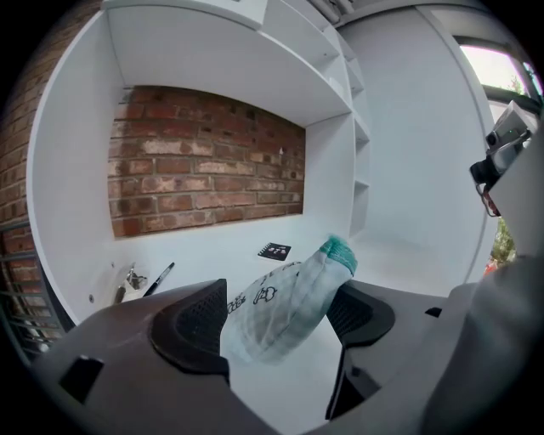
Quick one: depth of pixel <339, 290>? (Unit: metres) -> Approximately 0.064 m
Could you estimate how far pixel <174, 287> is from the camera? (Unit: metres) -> Approximately 0.201 m
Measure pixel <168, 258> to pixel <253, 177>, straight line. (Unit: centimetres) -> Approximately 41.1 cm
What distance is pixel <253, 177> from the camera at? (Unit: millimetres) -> Approximately 512 mm
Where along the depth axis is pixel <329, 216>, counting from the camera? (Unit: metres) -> Approximately 0.506 m
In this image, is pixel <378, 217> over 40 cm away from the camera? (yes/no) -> Yes
